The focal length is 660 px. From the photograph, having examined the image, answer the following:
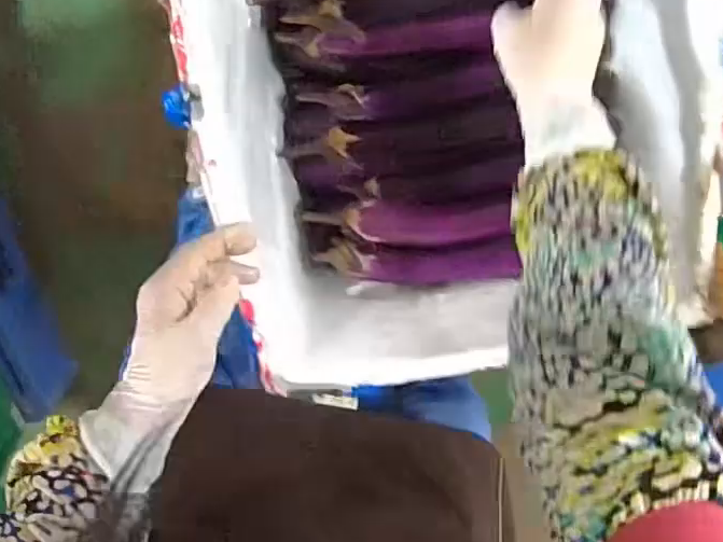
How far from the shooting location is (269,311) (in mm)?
622

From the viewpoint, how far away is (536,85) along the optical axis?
414 mm

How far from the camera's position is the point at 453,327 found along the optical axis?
26.89 inches

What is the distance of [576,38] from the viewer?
420 mm

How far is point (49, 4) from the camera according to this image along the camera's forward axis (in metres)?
0.920

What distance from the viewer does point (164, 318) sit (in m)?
0.400
